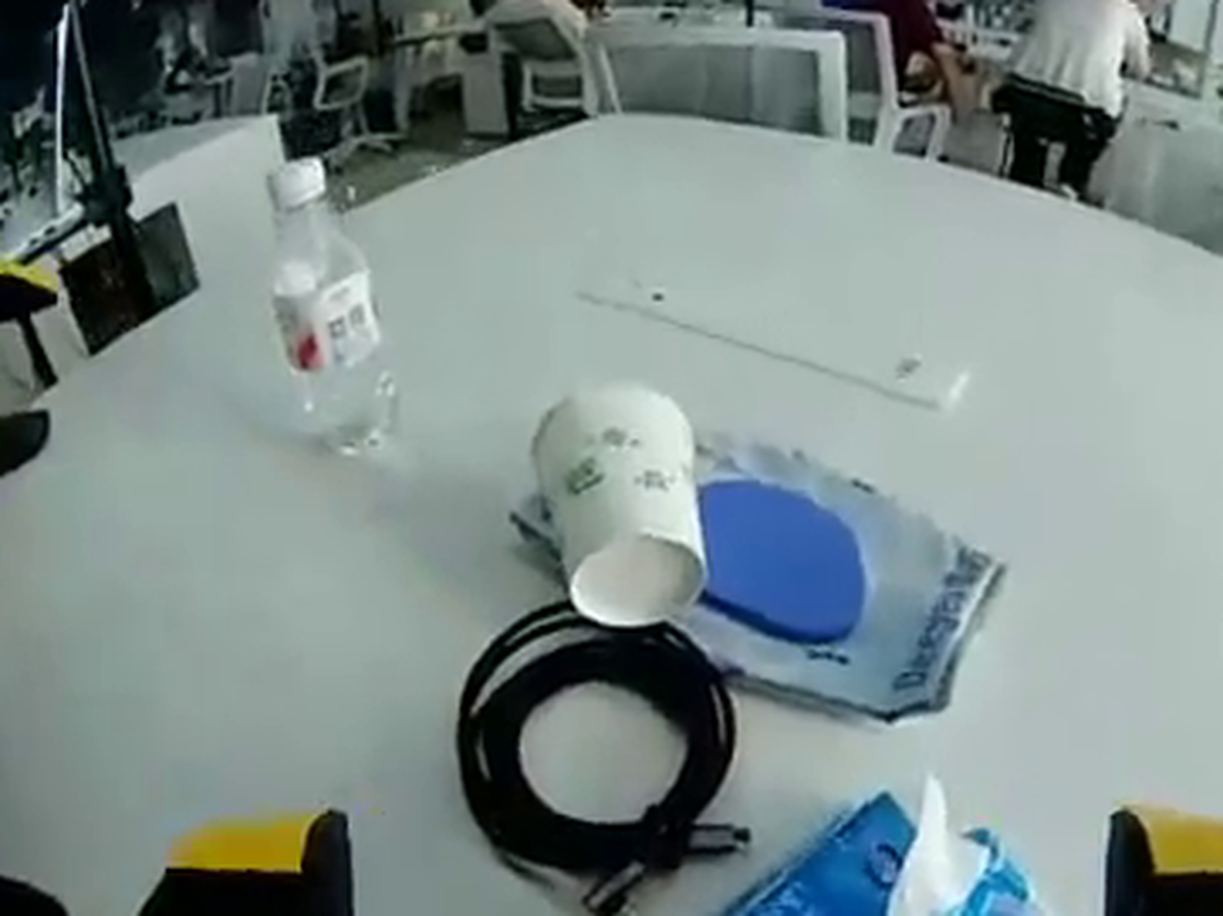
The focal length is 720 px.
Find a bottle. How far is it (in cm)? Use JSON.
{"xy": [326, 285], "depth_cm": 33.8}
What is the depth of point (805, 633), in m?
0.305
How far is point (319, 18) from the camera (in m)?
3.767
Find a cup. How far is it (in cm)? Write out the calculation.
Position in the image: (609, 447)
Edge pixels: (608, 386), (630, 625)
Span in the image = √((630 − 608)² + (625 − 386)²) = 240 px
Actual span ≈ 10.3 cm
Depth = focal length × actual span / span in the image = 720 × 10.3 / 240 = 30.9 cm
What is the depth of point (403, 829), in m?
0.243
